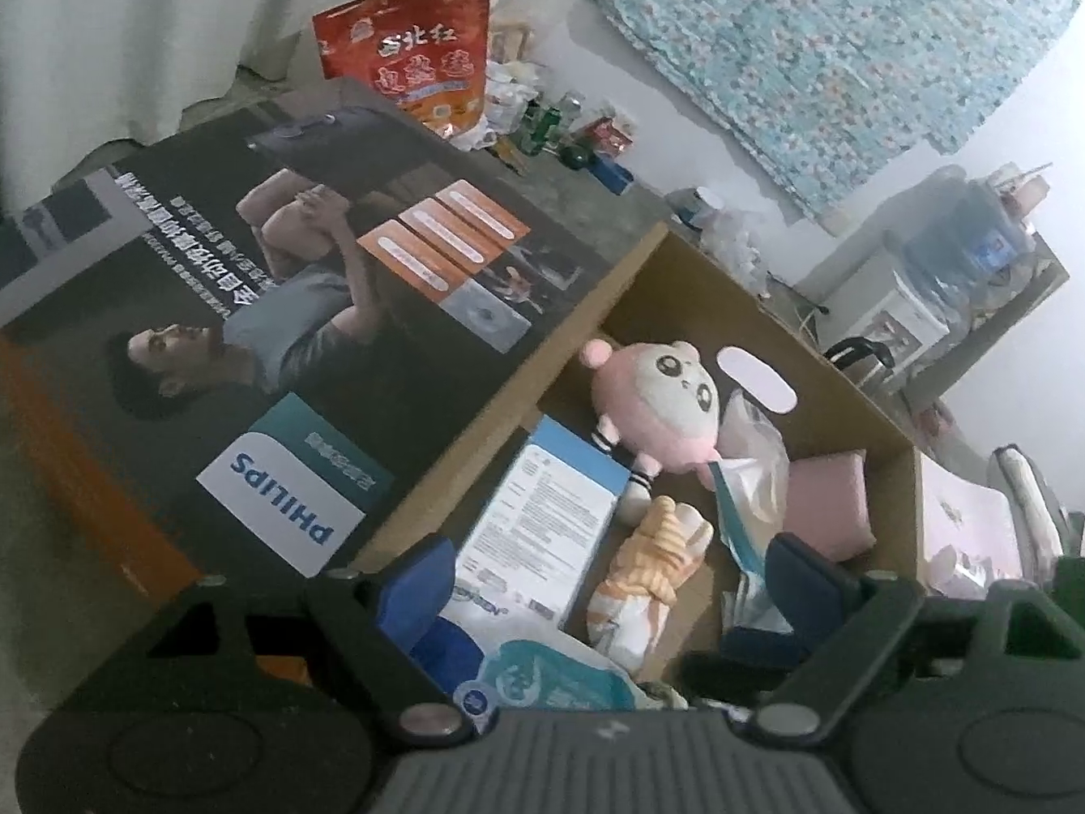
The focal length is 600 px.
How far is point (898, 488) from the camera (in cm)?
43.5
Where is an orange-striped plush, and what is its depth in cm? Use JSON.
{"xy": [652, 563], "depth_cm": 34.0}
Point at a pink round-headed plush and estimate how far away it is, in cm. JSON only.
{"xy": [668, 408], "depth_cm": 39.3}
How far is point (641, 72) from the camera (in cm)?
159.8
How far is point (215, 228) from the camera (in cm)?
40.1
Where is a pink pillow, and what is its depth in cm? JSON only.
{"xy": [834, 507], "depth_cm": 43.1}
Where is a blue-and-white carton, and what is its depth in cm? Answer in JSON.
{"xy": [540, 520], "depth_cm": 33.4}
